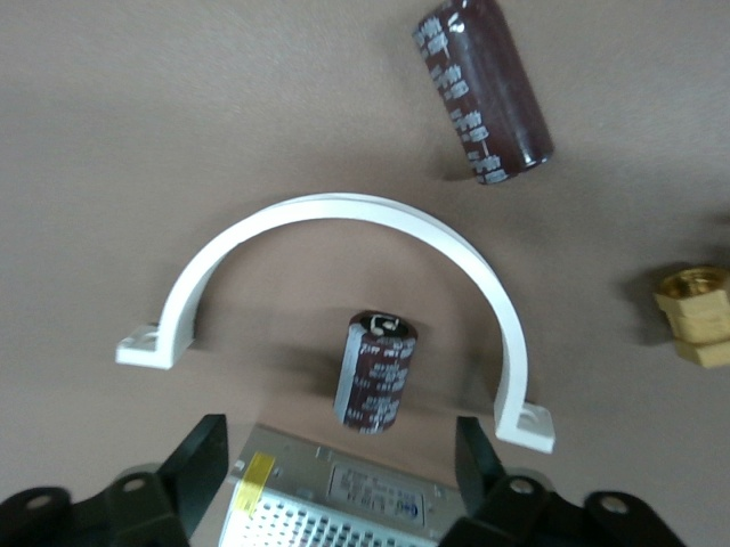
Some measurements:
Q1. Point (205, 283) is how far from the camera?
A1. Approximately 20.0 centimeters.

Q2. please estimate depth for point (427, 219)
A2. It's 18.1 centimeters away.

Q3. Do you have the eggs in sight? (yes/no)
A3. No

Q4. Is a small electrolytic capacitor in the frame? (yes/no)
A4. Yes

